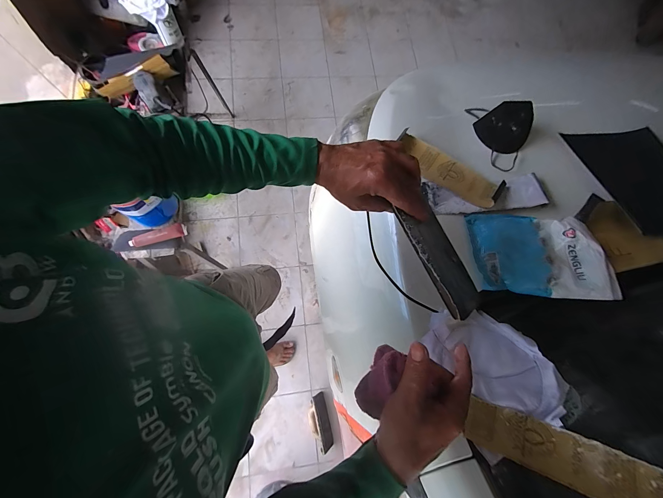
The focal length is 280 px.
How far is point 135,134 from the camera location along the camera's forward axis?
32.0cm

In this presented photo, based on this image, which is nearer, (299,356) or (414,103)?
(414,103)

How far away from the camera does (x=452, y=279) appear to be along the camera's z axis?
0.368 metres

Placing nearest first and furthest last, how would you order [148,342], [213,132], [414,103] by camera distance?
[148,342] < [213,132] < [414,103]

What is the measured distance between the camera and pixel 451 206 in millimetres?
576

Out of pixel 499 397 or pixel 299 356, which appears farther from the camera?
pixel 299 356

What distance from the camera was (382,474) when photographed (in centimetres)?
28.8

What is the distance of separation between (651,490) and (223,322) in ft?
1.912

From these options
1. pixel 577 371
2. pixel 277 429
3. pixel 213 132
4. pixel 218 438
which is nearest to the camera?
pixel 218 438

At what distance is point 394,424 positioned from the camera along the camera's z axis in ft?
0.988

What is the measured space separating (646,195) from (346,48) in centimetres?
197.2

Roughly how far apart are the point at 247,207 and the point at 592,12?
8.398 ft

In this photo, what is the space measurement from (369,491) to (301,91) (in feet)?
7.071

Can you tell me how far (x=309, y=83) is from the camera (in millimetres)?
1976

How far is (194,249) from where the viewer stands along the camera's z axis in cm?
120.5

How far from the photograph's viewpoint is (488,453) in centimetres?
39.0

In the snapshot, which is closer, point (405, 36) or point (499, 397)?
point (499, 397)

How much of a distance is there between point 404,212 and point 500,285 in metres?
0.257

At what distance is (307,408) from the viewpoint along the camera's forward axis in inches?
53.81

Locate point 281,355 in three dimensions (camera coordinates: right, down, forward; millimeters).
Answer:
(-248, 530, 1414)

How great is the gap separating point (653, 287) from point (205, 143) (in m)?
0.788

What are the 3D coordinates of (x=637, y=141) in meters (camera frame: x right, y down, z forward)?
(0.696, -0.245, 0.646)

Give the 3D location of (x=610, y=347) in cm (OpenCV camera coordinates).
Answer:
(45.3, 16.0, 46.0)
